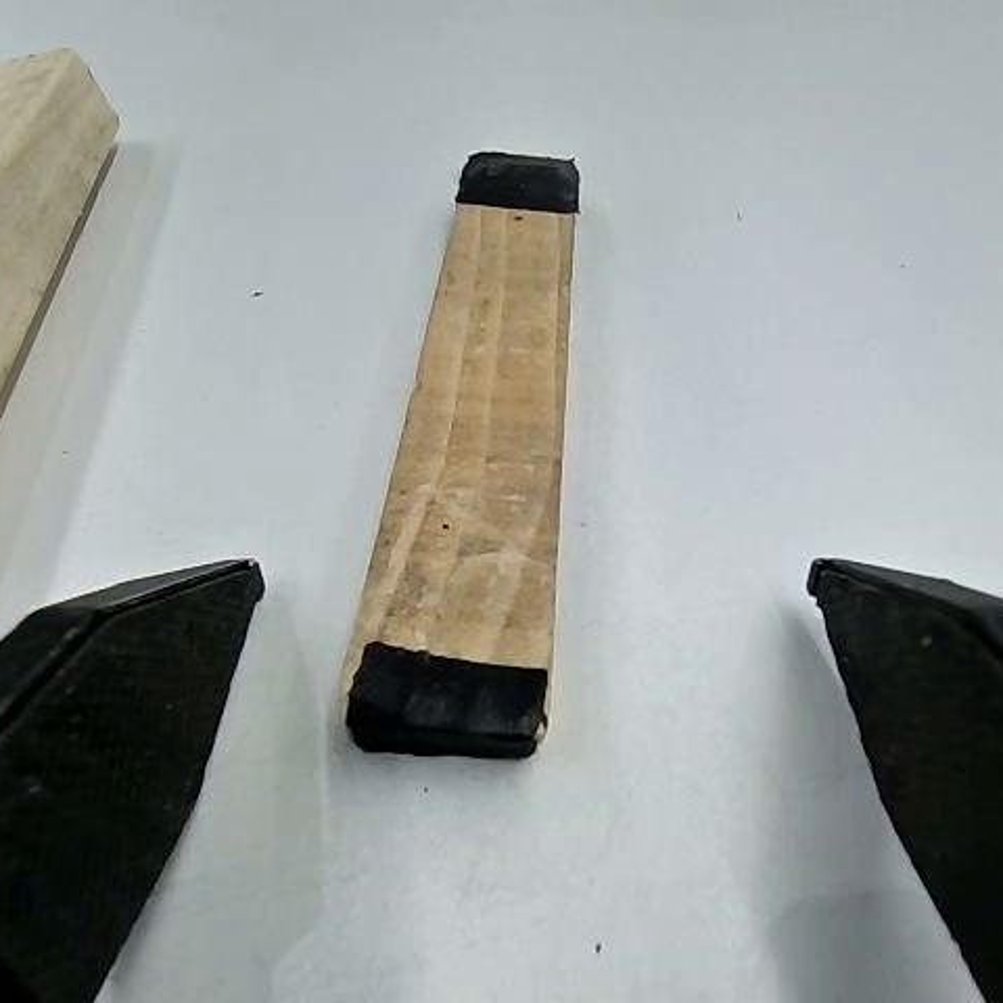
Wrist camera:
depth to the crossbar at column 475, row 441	11 cm
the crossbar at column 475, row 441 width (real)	3 cm
